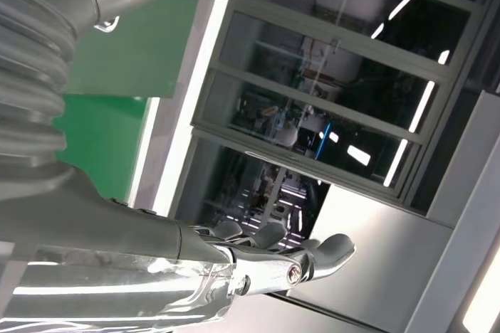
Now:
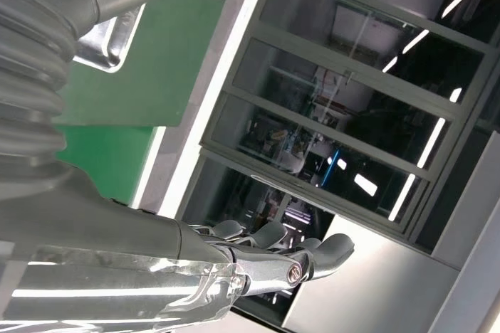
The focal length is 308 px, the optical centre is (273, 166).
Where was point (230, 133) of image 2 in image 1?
[221, 112]
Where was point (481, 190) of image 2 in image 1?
[472, 150]
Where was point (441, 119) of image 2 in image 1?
[431, 82]
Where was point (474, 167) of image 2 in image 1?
[464, 128]
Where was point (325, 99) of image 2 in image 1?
[313, 72]
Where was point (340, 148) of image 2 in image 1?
[331, 121]
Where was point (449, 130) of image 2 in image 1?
[439, 93]
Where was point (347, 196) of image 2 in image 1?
[342, 166]
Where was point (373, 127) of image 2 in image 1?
[363, 95]
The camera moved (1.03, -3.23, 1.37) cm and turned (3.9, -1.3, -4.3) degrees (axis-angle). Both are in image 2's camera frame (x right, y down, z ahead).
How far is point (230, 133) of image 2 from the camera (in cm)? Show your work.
Same point in image 1: (221, 112)
Lens distortion: small
Without the rotation = (221, 112) rotated by (-3.9, 1.3, 4.3) degrees = (232, 130)
Parallax in y = 130 − 133 = -3 px, too small to triangulate
Depth by eye ≈ 266.2 cm
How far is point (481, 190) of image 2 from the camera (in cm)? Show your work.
Same point in image 1: (472, 150)
Lens distortion: small
Without the rotation = (472, 150) rotated by (-3.9, 1.3, 4.3) degrees = (482, 186)
Parallax in y = 186 − 190 = -4 px, too small to triangulate
Depth by eye ≈ 239.8 cm
